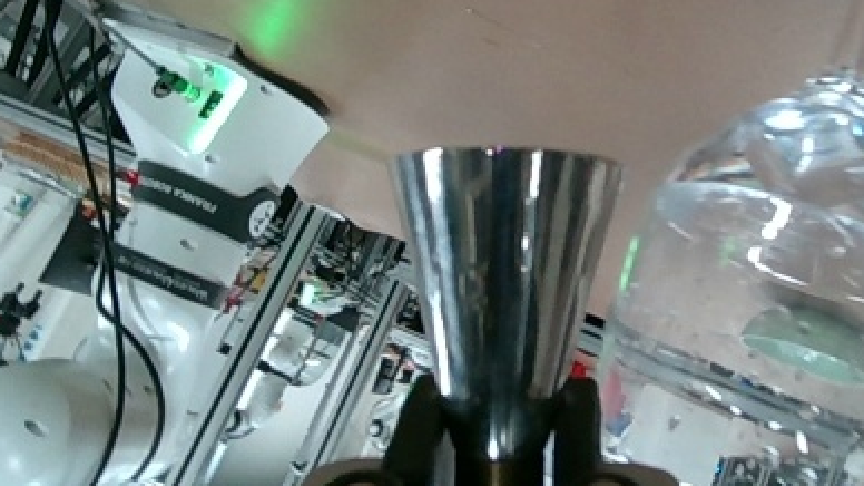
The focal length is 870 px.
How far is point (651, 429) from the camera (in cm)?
20.1
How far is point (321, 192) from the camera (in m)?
1.34
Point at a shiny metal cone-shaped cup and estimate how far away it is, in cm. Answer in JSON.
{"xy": [508, 224], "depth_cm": 14.1}
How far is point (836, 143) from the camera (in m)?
0.21
